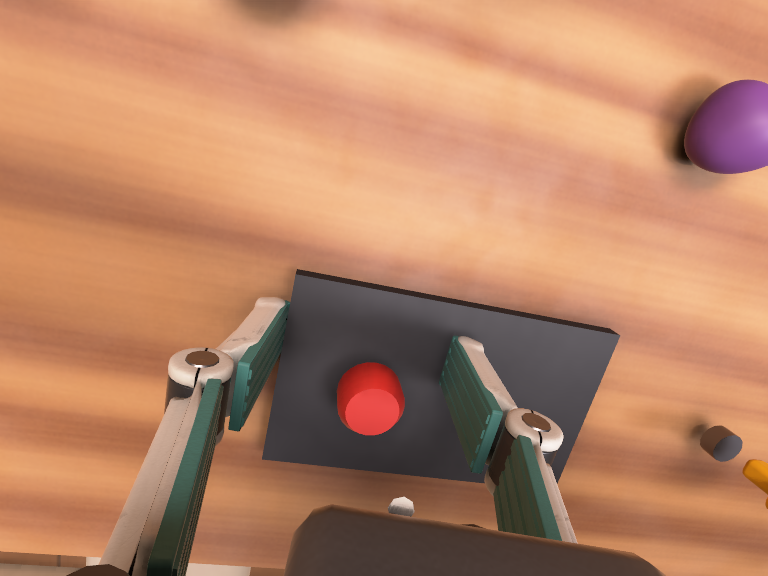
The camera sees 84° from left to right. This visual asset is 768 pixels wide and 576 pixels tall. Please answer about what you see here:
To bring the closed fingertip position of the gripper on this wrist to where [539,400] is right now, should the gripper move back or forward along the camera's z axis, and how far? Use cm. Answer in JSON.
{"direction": "forward", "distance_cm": 3.3}

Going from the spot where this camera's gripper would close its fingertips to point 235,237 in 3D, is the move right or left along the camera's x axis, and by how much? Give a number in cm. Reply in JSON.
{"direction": "left", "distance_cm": 5.3}

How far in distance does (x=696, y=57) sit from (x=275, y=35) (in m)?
0.165

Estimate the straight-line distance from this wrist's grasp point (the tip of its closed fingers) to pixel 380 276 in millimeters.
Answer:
37

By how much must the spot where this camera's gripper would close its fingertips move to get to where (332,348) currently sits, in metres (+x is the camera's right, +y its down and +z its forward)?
(-0.015, -0.003, 0.012)

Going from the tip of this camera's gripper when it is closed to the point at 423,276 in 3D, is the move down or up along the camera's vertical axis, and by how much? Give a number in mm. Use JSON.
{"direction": "up", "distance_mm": 34}

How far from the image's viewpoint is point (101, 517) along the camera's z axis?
8.02 inches

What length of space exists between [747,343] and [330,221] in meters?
0.219

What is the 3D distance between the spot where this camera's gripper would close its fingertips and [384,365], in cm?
1.5

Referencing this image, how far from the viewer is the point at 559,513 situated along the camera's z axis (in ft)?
0.313

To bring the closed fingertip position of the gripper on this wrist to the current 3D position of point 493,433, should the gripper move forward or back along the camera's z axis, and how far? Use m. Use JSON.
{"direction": "back", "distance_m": 0.036}

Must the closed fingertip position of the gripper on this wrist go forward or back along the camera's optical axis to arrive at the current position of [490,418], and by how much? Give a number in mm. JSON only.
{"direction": "back", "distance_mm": 37}

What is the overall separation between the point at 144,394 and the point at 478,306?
5.97 inches

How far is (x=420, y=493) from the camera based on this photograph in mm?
223

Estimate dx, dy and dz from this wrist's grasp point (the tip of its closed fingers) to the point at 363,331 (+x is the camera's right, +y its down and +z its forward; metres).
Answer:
(-0.002, -0.011, 0.011)

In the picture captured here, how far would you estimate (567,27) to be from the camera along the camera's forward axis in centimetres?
16.1

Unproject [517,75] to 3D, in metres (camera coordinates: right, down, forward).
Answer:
(0.052, -0.082, 0.164)

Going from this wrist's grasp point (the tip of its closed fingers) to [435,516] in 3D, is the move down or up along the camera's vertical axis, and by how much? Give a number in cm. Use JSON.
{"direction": "down", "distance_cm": 9.3}

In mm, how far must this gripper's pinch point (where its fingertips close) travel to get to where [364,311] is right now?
21

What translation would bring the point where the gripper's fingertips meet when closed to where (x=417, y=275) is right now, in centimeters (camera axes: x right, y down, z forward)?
(2.1, -3.5, 1.5)
